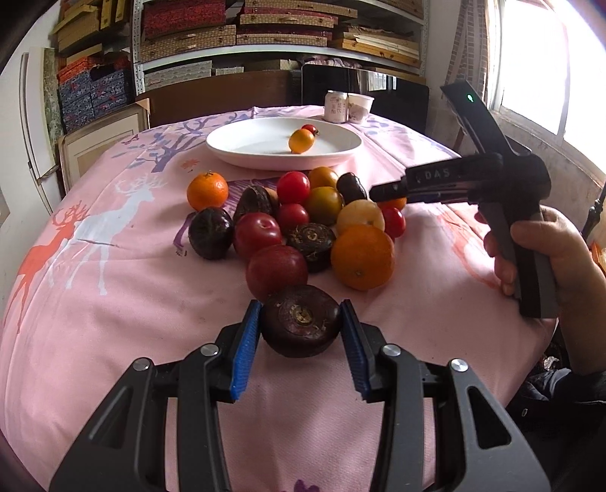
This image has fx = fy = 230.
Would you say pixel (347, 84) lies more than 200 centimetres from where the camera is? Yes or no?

no

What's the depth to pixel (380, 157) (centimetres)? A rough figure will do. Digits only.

38

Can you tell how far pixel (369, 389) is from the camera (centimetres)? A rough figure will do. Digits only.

6

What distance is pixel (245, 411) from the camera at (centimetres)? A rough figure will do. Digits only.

10

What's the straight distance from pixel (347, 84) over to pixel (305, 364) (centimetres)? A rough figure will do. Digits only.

145

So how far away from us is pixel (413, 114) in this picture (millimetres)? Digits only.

1300

